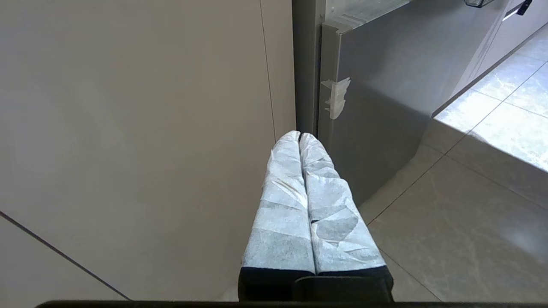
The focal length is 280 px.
Pixel (194, 107) — depth, in cm? 50.6 cm
Pixel (88, 212) — depth, in cm? 48.3 cm
Estimate the camera's range to pixel (202, 261). [cm] 81.7 cm
If you measured from the camera, how much farther would pixel (488, 160) be than pixel (248, 206), in cm? 52.7 cm
What is the depth value of pixel (448, 204), in cm? 120.4 cm
